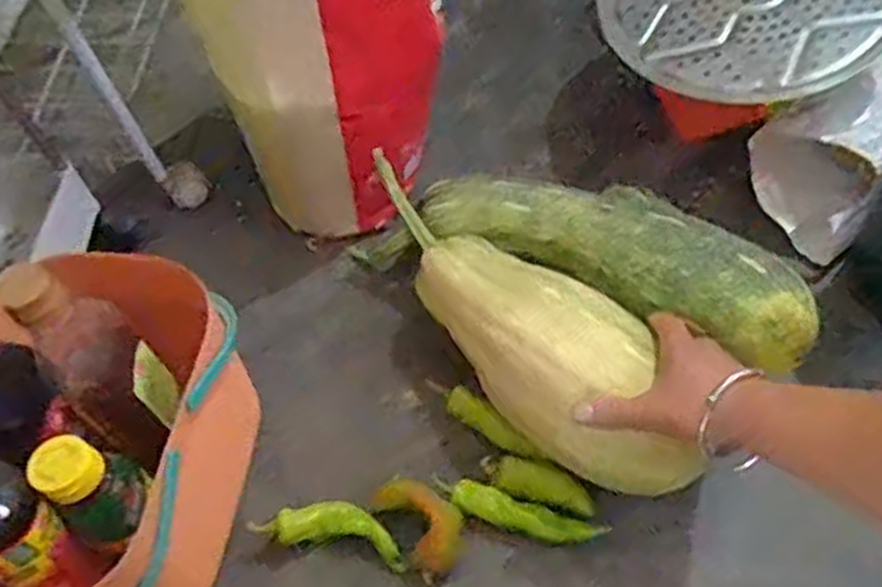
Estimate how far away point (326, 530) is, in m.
0.664
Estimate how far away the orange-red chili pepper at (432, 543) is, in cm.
66.9
